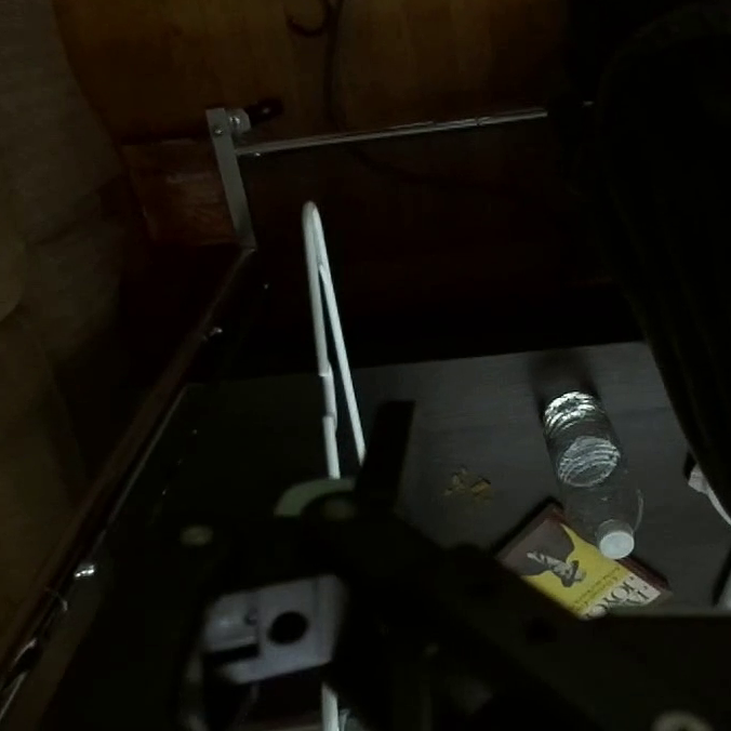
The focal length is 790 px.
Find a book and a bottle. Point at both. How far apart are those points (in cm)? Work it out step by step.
Book: pixel (596, 583), depth ≈ 86.2 cm
Bottle: pixel (600, 496), depth ≈ 68.7 cm
Gap in the image plane ≈ 13.0 cm
Depth gap = 86.2 − 68.7 = 17.5 cm
Straight-line distance = √(gap in the image plane² + depth gap²) = √(13.0² + 17.5²) = 21.8 cm
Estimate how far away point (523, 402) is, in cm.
77.9
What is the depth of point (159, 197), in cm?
110.0
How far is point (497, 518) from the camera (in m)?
0.84
